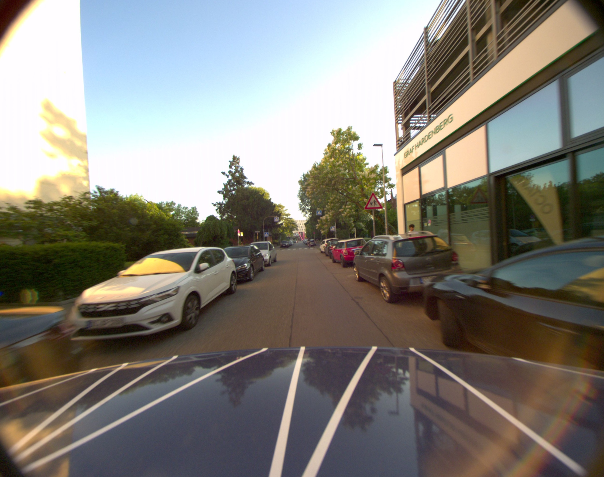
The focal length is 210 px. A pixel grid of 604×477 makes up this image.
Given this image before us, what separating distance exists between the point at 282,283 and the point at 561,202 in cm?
775

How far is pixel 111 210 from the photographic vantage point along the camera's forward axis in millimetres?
10332

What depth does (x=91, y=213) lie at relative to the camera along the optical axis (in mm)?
8846

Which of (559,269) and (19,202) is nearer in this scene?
(559,269)

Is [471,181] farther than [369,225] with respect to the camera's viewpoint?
No

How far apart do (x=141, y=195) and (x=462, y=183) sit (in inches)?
3567

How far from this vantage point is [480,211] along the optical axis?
30.0ft

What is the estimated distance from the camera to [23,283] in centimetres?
558

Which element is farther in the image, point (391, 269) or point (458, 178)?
point (458, 178)

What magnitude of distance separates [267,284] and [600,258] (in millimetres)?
7557

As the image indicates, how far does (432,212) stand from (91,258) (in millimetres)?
44409

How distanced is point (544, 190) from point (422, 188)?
4409 millimetres

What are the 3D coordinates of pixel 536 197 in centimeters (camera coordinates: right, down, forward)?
(565, -106, 515)

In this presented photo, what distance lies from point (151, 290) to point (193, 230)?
5536 cm

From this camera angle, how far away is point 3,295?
548 cm

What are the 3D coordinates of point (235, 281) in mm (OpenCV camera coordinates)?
(-2165, 1302, 6773)

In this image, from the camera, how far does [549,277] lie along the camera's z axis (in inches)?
69.6

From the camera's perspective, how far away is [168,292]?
363 centimetres

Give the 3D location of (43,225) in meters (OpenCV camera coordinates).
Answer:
(-9.07, -0.54, 7.40)

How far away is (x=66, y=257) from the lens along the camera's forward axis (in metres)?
5.92

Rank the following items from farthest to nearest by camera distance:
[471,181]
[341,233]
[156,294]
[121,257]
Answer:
1. [341,233]
2. [121,257]
3. [471,181]
4. [156,294]

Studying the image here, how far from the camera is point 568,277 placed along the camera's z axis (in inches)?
64.8

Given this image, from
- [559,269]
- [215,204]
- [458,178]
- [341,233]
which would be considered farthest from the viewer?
[215,204]
